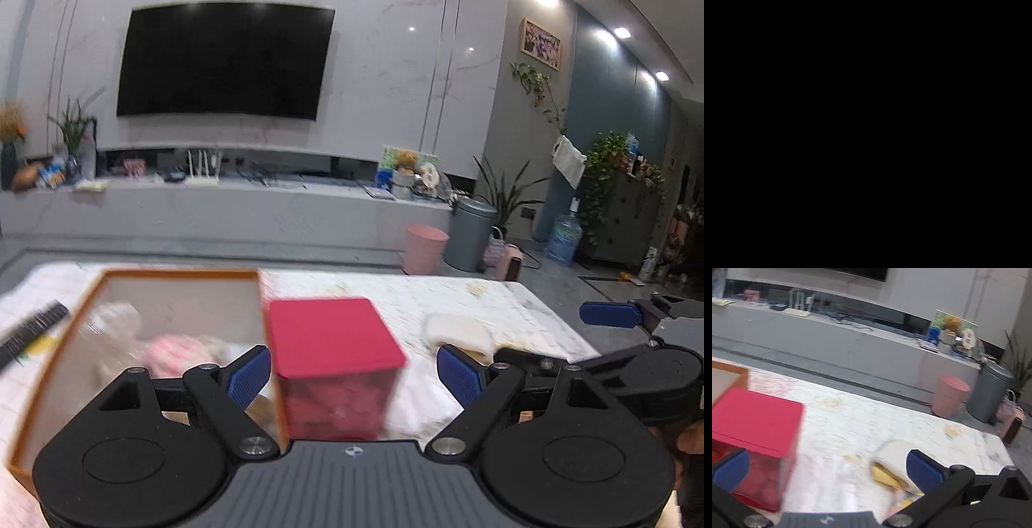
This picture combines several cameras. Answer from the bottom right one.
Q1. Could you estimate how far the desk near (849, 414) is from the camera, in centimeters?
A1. about 55.7 centimeters

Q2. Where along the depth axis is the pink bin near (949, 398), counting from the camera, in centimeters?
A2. about 145.9 centimeters

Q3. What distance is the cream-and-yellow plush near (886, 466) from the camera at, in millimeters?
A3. about 391 millimeters

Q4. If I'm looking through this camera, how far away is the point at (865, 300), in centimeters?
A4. about 179.5 centimeters

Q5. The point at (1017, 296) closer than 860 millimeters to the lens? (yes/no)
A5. no

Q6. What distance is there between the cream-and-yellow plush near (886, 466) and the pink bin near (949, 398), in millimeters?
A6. about 1168 millimeters

